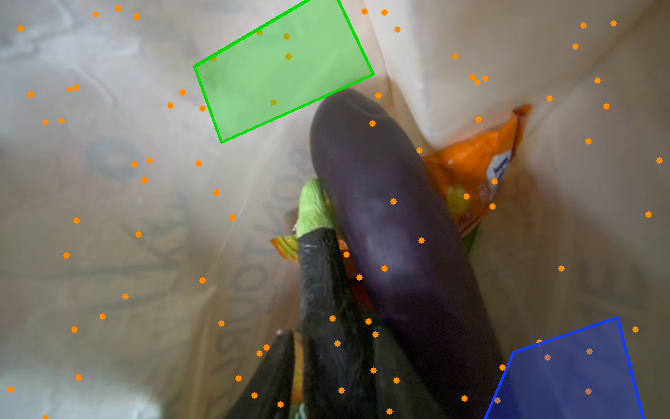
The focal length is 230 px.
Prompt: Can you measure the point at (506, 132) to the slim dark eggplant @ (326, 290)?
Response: 10 cm

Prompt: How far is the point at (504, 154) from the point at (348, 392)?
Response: 11 cm

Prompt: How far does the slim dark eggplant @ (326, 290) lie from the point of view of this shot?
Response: 8 cm

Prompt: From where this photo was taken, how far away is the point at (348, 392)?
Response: 7 cm

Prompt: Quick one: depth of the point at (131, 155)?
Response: 9 cm

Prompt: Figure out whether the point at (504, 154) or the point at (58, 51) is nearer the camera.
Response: The point at (58, 51)

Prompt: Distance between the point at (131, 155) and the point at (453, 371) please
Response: 13 cm

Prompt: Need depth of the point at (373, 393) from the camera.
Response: 7 cm

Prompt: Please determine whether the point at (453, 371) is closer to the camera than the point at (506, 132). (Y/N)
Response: Y

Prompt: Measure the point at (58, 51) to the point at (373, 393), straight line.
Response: 13 cm

